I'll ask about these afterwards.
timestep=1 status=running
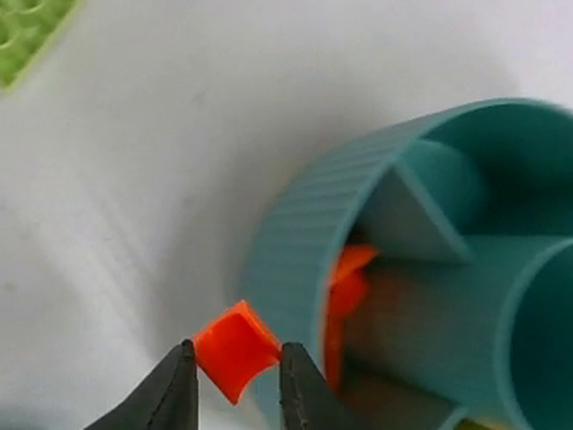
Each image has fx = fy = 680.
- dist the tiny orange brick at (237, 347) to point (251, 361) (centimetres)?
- ~0.5 centimetres
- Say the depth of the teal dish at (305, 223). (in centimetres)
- ~22.1 centimetres
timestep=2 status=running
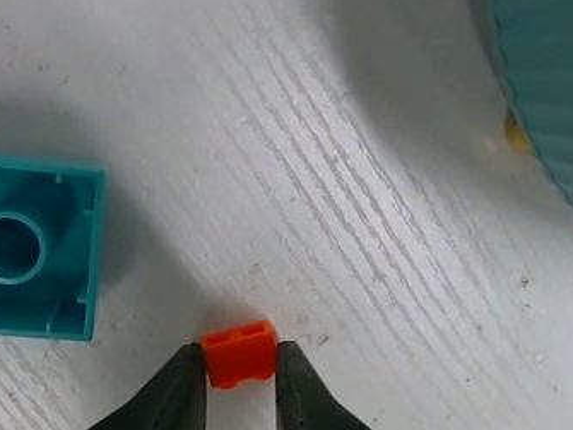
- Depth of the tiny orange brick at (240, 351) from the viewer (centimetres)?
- ~14.4 centimetres
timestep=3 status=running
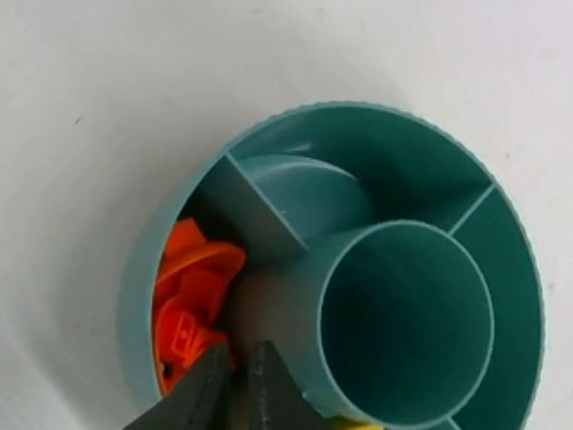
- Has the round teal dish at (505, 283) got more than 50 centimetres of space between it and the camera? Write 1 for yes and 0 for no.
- 0
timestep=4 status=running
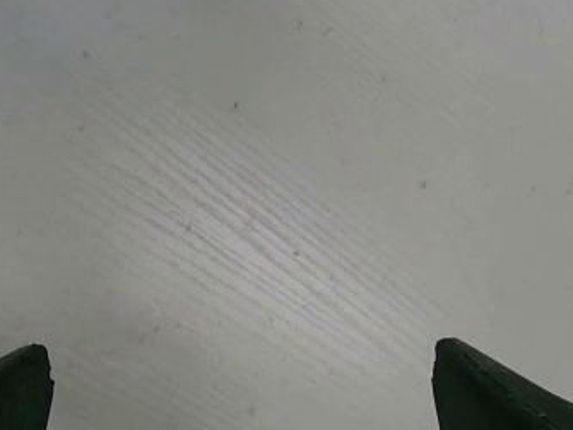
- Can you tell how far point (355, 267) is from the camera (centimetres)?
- ~28.0 centimetres
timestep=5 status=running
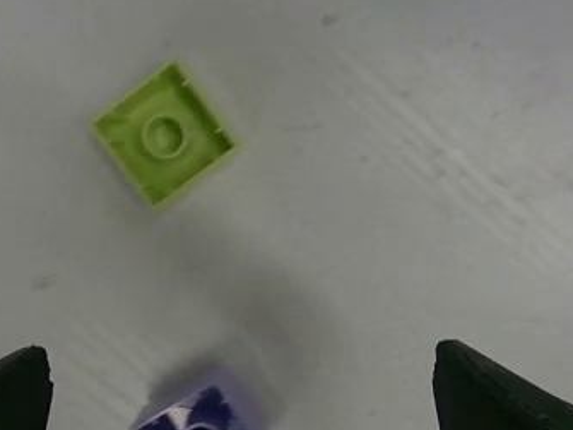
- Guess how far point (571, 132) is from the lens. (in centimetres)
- ~21.4 centimetres
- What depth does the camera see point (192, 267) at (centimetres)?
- ~21.4 centimetres
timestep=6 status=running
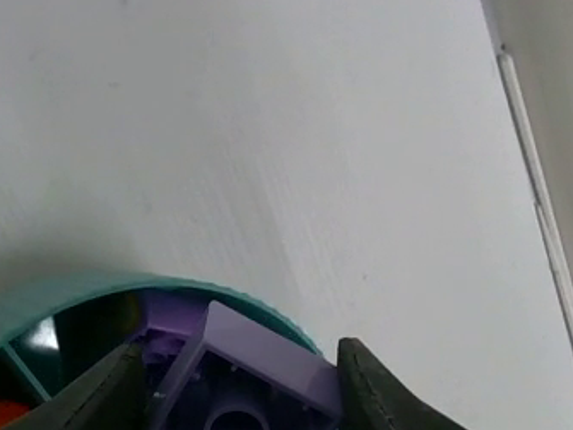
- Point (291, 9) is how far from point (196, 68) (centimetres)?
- ~6.0 centimetres
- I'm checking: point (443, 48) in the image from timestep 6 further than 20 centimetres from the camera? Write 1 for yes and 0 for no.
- 1
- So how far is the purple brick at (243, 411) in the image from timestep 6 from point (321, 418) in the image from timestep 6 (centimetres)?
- ~1.7 centimetres
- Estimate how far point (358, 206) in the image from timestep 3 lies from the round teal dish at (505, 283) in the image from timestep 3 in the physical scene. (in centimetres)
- ~8.0 centimetres
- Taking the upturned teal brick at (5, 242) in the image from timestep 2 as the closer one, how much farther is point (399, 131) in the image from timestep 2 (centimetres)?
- ~2.9 centimetres
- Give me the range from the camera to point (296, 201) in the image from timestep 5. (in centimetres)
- ~21.3 centimetres
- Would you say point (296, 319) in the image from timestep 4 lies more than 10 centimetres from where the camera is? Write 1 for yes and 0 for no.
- 1
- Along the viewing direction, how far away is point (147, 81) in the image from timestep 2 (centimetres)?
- ~13.8 centimetres
